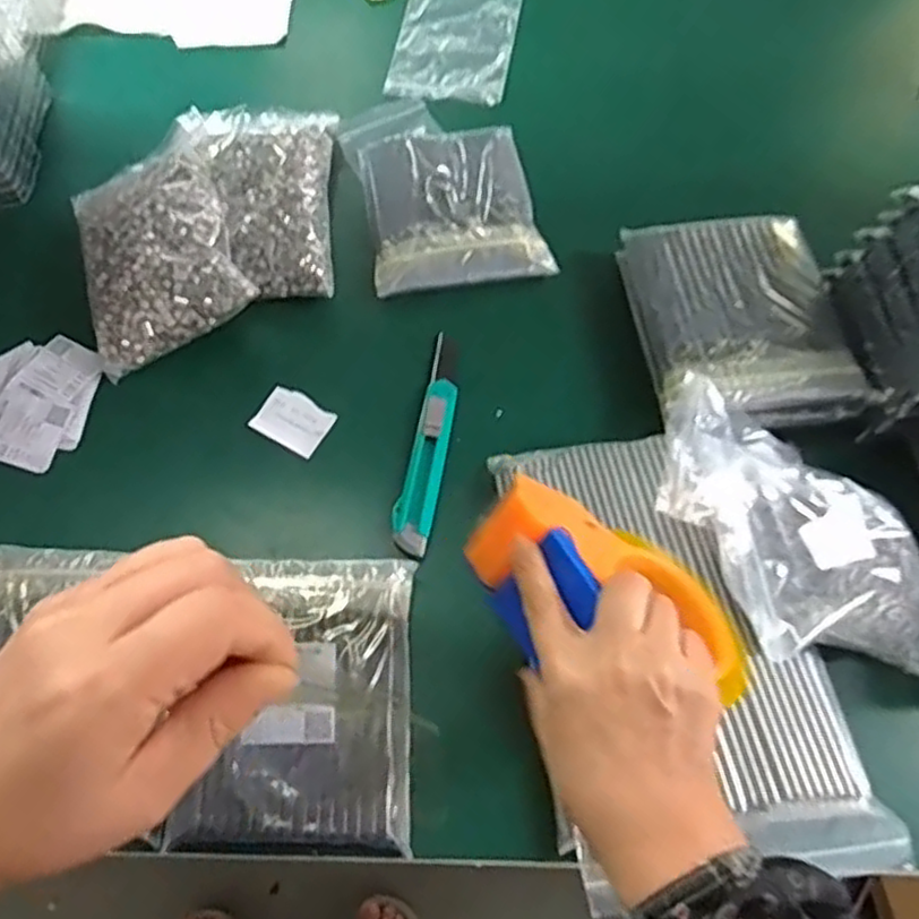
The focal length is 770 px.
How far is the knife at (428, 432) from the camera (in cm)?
59.1
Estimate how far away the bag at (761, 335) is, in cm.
59.8
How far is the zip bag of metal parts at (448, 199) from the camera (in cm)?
70.3
